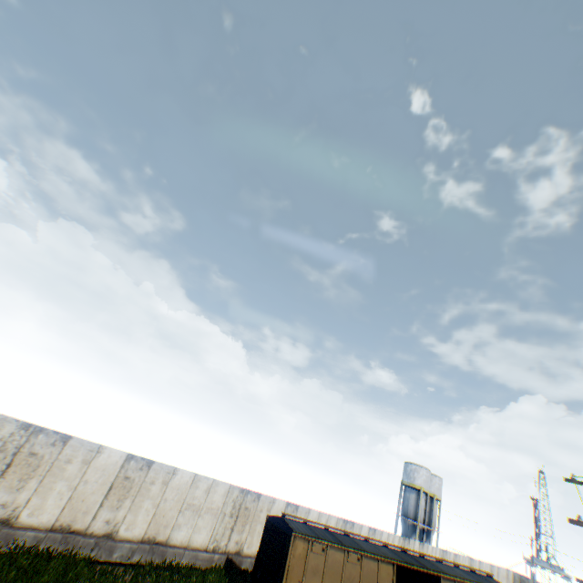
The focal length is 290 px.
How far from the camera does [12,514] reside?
33.0ft

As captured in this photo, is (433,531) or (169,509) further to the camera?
(433,531)

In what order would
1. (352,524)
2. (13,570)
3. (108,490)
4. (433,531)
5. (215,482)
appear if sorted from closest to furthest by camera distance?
(13,570) < (108,490) < (215,482) < (352,524) < (433,531)

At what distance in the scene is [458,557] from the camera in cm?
3722

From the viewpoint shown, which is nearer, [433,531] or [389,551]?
[389,551]

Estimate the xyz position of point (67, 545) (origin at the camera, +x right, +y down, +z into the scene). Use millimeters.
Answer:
(-8391, 9519, 10938)

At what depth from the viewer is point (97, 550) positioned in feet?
37.8

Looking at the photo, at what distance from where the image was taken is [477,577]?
14695 millimetres

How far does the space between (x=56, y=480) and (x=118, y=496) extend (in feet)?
8.49

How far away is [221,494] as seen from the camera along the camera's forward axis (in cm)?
1555

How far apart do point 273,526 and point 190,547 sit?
4.38m

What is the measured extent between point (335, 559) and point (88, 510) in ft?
33.2

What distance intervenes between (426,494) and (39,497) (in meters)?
53.9

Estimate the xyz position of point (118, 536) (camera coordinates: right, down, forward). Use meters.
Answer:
(-7.18, 10.20, 12.12)

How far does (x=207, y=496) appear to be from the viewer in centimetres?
1498

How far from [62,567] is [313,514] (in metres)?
15.2

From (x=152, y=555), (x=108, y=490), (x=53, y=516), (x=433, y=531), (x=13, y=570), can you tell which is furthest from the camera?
(x=433, y=531)

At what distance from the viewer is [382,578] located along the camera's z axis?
12.4 meters

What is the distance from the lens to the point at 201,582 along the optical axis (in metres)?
13.3

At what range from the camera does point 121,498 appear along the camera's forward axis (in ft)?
40.5

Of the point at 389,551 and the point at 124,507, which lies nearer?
the point at 124,507

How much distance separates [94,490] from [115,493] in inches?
33.8

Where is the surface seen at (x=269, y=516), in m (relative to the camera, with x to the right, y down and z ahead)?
(-1.10, 11.07, 14.38)
